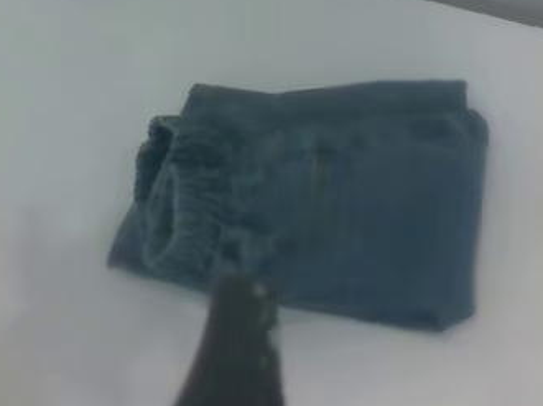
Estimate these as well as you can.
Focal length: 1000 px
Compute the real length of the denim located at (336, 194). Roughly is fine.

Approx. 25 cm

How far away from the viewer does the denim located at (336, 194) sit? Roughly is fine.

Approx. 72 cm

